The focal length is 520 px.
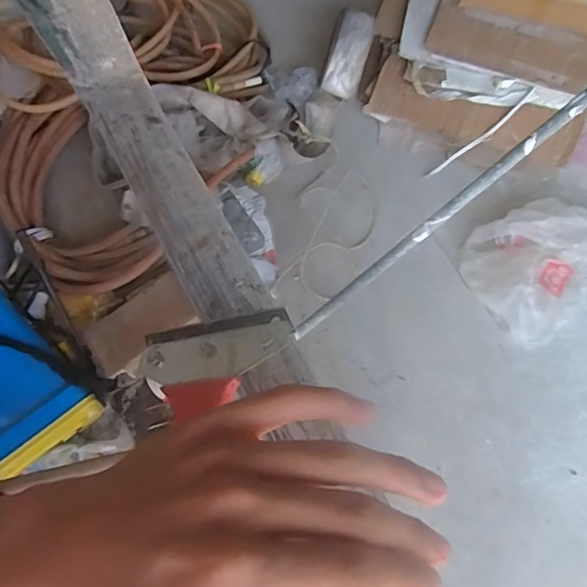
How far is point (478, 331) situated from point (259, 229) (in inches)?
26.54

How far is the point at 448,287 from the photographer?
150.6 cm

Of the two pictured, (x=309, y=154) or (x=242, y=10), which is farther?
(x=242, y=10)

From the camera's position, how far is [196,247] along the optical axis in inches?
11.07

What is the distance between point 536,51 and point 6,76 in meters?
1.568

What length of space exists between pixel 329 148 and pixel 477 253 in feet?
1.752

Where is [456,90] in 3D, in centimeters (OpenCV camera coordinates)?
(48.9, -60.7, 157.3)

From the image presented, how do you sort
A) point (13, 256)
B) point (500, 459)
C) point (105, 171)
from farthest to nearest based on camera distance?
point (105, 171), point (13, 256), point (500, 459)

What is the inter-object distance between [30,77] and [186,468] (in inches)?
68.59

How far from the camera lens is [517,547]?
1.284 meters

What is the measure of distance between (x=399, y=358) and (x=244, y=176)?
702 mm

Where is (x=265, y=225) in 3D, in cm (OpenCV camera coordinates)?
(-7.6, -18.8, 143.9)

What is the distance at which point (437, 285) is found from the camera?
1.509 m

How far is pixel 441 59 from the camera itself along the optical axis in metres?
1.560

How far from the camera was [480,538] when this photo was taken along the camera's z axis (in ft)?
4.230

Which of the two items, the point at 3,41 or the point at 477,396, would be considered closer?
the point at 477,396

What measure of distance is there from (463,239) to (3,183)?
53.73 inches

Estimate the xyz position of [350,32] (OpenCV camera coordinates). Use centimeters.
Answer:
(17.0, -77.0, 155.7)

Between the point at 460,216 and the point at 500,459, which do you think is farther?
the point at 460,216

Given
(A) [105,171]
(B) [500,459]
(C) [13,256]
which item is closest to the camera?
(B) [500,459]

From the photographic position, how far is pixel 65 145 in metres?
1.624

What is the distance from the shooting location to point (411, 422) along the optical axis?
1363 millimetres

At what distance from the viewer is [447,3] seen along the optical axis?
5.151 ft
